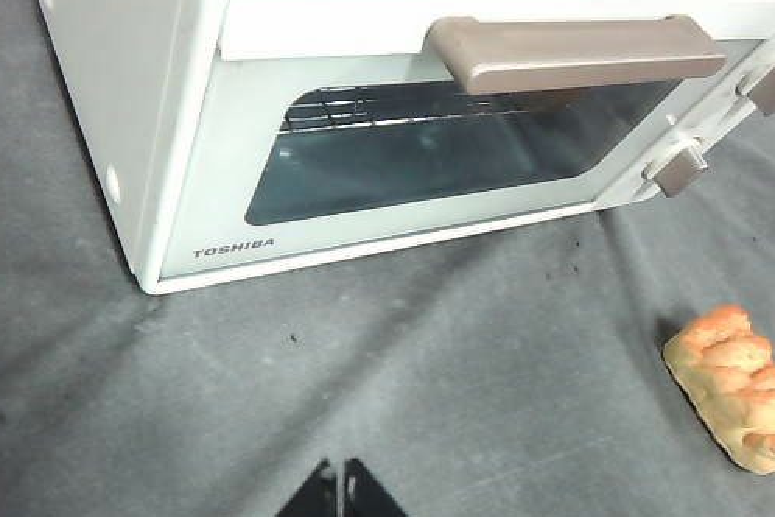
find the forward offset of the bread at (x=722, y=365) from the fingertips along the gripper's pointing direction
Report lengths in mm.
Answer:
294
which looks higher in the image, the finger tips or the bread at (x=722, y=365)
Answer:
the bread at (x=722, y=365)
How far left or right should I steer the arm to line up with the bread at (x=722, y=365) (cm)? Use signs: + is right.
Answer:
23.4
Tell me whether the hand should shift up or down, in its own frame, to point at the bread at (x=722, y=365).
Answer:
down
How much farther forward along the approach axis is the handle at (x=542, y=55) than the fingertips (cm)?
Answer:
15.6
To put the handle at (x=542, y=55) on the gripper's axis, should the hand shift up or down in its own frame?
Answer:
up
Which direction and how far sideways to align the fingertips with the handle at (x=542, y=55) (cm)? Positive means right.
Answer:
6.8
